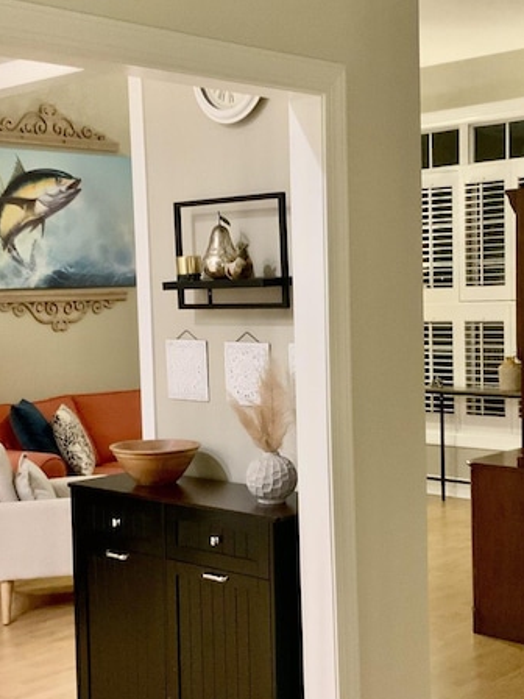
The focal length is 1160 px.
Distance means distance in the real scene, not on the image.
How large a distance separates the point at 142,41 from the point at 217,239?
1092 mm

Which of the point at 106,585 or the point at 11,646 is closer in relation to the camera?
the point at 106,585

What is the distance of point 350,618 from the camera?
3.18 m

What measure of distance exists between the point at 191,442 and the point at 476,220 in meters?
4.59

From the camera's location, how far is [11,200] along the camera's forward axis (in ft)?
24.0

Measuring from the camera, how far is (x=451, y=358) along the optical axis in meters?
8.17

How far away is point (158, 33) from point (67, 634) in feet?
10.9

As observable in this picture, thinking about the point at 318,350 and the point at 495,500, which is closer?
the point at 318,350

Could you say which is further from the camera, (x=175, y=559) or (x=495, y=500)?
(x=495, y=500)

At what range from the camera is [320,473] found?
3.14 m

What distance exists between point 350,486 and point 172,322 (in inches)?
43.1

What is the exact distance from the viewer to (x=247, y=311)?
3.75m

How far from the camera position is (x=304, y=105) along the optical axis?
3114mm

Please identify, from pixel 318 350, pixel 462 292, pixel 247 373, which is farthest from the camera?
pixel 462 292

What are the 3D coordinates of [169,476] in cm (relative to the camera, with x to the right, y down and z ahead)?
(-30, 41, 375)

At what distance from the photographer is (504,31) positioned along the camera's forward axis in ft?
23.2

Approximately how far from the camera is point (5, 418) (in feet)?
22.8

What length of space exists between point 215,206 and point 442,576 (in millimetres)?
2902

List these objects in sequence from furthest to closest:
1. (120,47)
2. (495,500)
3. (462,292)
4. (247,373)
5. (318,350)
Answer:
(462,292), (495,500), (247,373), (318,350), (120,47)

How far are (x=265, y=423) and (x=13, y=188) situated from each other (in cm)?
426

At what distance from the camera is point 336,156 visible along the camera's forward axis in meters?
3.12

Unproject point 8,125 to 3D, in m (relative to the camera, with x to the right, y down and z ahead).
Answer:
(-1.56, -1.38, 7.30)

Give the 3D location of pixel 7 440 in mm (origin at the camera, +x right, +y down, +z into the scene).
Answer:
(-1496, 539, 6880)
